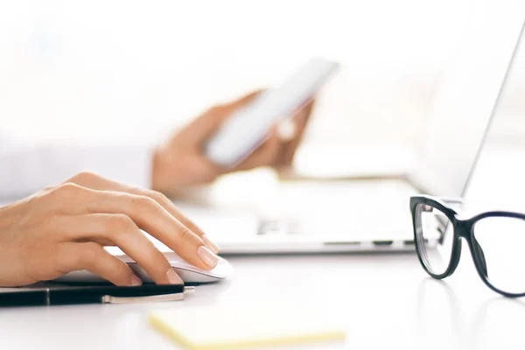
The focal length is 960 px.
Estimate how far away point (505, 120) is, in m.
1.103
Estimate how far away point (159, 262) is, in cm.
55.3
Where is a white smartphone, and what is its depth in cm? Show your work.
Pixel: (266, 114)
Edges: (210, 159), (332, 61)
Apparent span = sqrt((332 - 210)^2 + (159 - 61)^2) = 156 px
Real span ≈ 13.4 cm
Depth = focal length * real span / apparent span = 960 * 13.4 / 156 = 82.5 cm
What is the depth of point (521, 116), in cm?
110.5
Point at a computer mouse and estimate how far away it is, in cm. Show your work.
Pixel: (144, 276)
Edges: (55, 280), (232, 269)
Apparent span = sqrt((232 - 55)^2 + (280 - 269)^2) = 177 px
Real span ≈ 10.4 cm
Depth = focal length * real span / apparent span = 960 * 10.4 / 177 = 56.4 cm
